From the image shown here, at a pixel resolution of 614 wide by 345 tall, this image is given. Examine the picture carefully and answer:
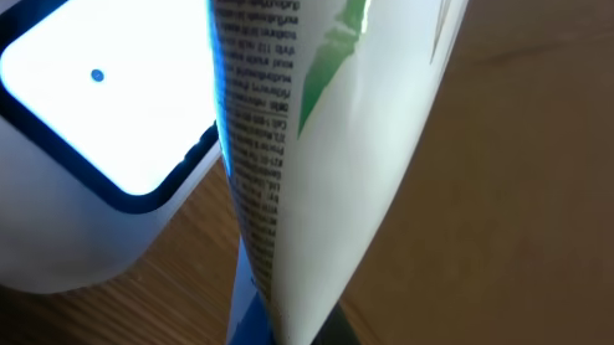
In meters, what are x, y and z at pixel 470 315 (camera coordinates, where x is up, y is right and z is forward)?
(-0.142, 0.161, 0.402)

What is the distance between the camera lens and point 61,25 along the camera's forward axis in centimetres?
11.3

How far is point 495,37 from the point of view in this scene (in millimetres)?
207

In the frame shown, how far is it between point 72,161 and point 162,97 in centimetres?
3.6

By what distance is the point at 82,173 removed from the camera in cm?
12.1

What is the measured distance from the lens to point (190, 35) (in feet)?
0.473

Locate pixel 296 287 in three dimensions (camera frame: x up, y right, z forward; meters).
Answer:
(-0.021, -0.002, 0.073)

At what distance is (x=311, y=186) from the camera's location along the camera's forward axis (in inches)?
2.63

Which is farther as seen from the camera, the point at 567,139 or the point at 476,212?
the point at 476,212

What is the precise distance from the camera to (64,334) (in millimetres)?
170

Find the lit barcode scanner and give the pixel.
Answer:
(96, 104)

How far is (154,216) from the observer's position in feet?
0.464

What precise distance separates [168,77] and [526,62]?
182 millimetres

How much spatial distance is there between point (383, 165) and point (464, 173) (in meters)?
0.230

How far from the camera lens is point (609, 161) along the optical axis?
24.4 centimetres

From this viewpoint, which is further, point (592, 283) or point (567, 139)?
point (592, 283)

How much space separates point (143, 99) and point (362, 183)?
95 mm

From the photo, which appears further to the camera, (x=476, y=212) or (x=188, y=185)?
(x=476, y=212)
